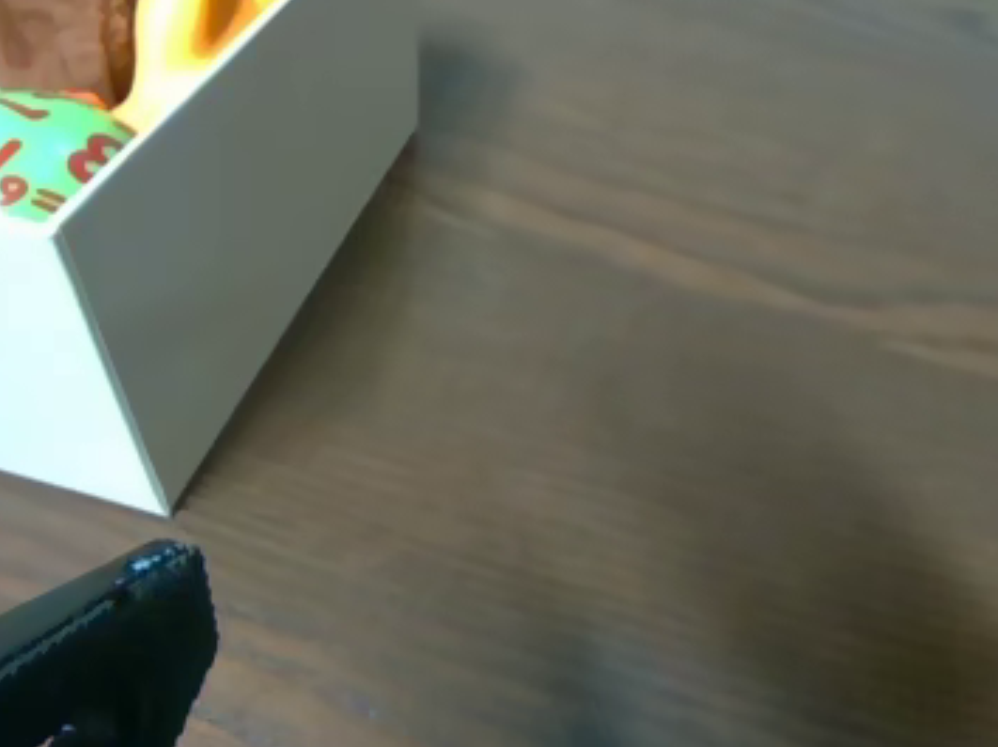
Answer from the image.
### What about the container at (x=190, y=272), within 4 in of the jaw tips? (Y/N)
N.

